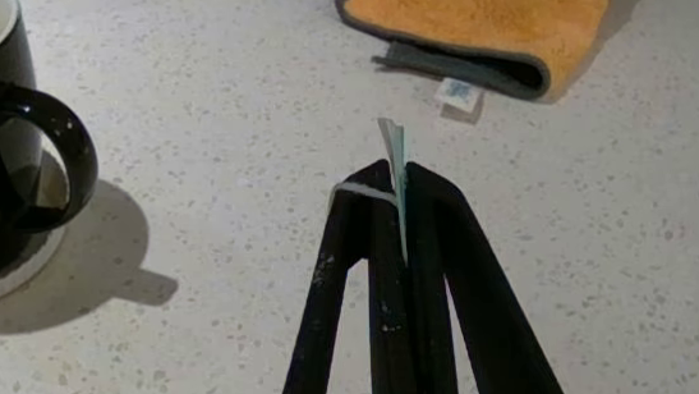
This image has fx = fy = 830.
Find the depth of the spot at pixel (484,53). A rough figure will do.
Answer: Around 17in
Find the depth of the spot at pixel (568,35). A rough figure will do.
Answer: Around 18in
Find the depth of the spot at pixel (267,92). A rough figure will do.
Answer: Around 17in
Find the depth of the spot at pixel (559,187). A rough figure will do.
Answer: Around 15in
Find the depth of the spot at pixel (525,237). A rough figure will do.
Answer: Around 14in
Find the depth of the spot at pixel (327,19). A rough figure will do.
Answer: Around 19in
